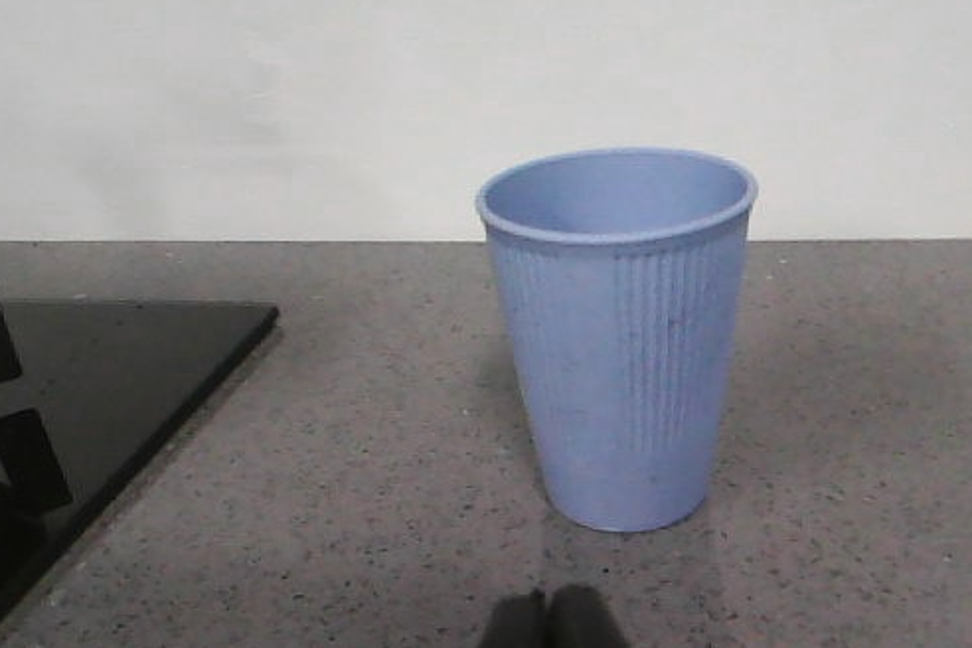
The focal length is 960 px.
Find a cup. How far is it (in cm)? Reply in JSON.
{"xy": [617, 243], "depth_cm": 24.7}
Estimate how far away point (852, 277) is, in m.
0.477
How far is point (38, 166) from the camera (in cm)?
58.7
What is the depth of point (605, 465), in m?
0.296
